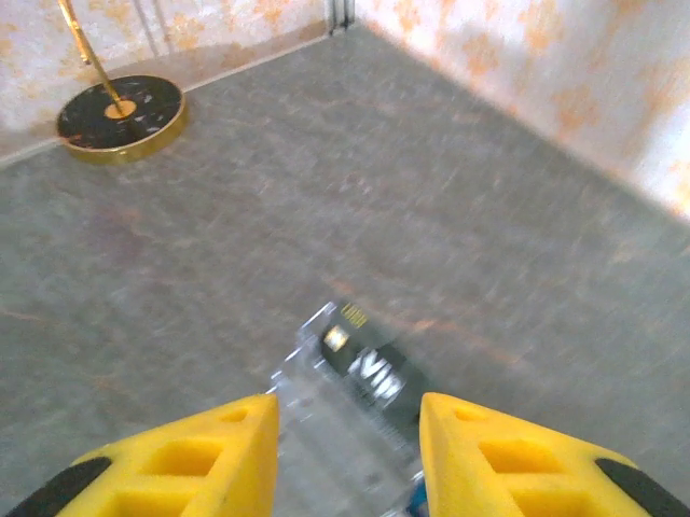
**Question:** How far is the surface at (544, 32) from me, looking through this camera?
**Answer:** 17.6 inches

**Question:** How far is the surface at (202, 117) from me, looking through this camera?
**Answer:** 20.9 inches

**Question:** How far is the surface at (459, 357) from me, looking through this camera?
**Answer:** 13.2 inches

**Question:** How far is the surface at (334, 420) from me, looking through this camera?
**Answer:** 9.8 inches

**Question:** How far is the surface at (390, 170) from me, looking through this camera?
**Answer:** 18.2 inches

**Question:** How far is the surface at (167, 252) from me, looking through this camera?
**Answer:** 16.0 inches

